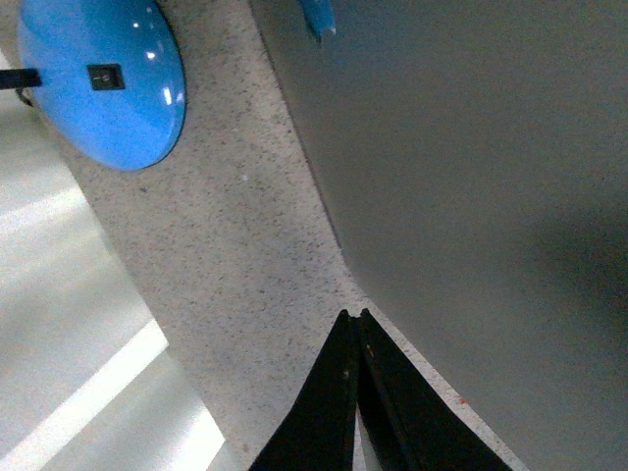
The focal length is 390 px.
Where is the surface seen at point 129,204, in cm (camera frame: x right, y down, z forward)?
(-15.6, -3.1, 32.9)

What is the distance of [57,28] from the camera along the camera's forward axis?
0.244 metres

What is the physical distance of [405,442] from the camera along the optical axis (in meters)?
0.062

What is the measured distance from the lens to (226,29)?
22.7 cm

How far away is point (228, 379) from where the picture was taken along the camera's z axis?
0.389m

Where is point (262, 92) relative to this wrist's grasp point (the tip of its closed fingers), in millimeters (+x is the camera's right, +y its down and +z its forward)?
(-40, -111, 134)

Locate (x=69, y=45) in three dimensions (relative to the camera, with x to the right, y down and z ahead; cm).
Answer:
(-15.4, -12.3, 24.4)

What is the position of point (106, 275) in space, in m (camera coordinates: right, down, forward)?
(-0.199, 0.033, 0.374)

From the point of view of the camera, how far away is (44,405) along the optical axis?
298mm

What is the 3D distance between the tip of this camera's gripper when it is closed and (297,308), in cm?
20.7

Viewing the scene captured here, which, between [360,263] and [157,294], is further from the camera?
[157,294]

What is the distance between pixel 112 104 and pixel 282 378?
0.257 m

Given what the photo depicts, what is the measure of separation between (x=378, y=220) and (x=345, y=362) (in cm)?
16.5

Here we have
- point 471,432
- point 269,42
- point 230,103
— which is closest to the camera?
point 471,432

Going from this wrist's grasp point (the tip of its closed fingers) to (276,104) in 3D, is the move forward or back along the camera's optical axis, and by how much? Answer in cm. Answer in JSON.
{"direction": "forward", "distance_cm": 13.4}

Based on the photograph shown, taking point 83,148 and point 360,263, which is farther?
point 83,148

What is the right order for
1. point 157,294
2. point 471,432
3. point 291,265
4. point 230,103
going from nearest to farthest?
point 471,432, point 230,103, point 291,265, point 157,294

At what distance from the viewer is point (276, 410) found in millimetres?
381

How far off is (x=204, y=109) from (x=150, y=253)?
0.501 feet

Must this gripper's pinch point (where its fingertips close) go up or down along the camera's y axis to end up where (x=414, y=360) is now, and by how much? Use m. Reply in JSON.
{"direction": "down", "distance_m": 0.063}

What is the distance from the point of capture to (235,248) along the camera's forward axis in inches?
11.91

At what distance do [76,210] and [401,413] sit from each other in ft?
1.204

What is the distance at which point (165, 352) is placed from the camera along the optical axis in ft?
1.331

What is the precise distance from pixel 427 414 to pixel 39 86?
0.324 m

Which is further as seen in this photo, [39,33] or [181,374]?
[181,374]

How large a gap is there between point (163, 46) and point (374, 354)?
0.235m

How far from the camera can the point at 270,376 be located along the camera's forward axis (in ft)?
1.178
